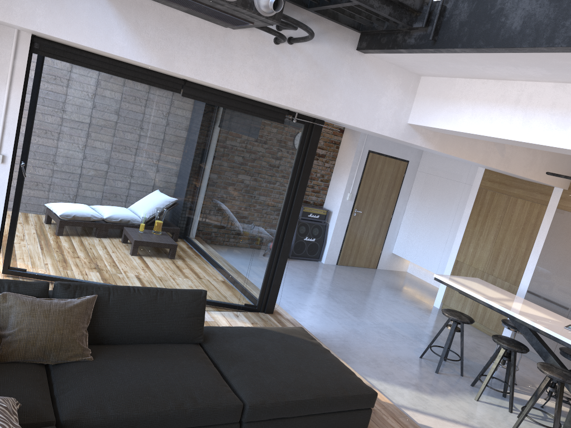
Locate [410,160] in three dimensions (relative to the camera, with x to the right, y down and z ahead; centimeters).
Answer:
(231, -113, 914)

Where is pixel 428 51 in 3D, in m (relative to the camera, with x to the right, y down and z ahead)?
(1.03, -1.23, 3.58)

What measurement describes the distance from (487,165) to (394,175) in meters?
3.59

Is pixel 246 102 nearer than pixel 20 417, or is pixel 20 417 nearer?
pixel 20 417

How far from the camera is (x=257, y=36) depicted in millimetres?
3729

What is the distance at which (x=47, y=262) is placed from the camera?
4.55m

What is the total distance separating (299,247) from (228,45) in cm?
524

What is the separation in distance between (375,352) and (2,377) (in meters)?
3.90

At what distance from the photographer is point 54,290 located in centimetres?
283

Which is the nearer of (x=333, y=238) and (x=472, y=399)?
(x=472, y=399)

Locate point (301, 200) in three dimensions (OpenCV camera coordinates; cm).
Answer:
(17, -21, 496)

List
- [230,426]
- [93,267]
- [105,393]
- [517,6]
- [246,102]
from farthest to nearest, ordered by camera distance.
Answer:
[93,267] > [246,102] > [517,6] > [230,426] > [105,393]

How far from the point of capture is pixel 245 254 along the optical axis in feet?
16.4

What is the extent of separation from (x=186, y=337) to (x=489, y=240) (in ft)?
17.8

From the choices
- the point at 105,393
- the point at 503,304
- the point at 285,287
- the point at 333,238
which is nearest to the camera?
the point at 105,393

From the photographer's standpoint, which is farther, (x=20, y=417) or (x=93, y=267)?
(x=93, y=267)

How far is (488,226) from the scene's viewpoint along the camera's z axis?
727 cm

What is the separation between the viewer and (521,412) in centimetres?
470

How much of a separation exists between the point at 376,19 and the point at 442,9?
0.56 metres

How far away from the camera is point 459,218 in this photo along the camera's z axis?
8.37 metres

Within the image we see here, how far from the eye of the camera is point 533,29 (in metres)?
2.84

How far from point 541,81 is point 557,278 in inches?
143

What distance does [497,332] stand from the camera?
6.95 metres
